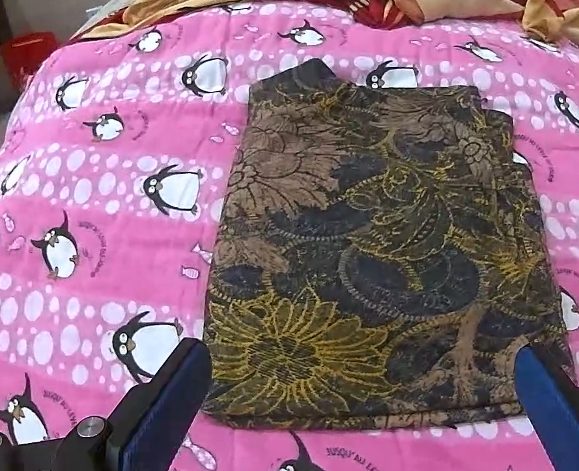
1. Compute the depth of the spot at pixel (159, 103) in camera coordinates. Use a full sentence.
The spot at pixel (159, 103) lies at roughly 37.9 centimeters from the camera.
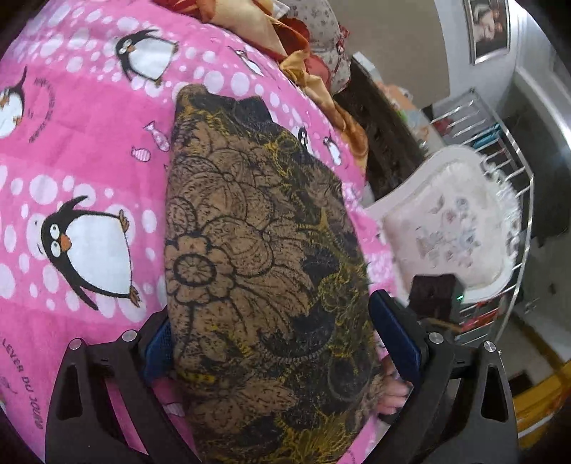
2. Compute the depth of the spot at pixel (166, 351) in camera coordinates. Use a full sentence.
The spot at pixel (166, 351) lies at roughly 7.3 centimeters from the camera.
